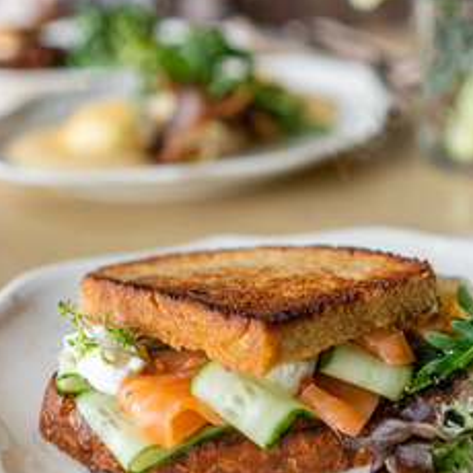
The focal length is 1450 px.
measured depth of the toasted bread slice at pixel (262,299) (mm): 522
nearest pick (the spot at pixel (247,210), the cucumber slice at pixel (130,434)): cucumber slice at pixel (130,434)
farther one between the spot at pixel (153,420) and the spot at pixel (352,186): spot at pixel (352,186)
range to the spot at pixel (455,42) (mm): 777
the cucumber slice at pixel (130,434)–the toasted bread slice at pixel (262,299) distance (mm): 70
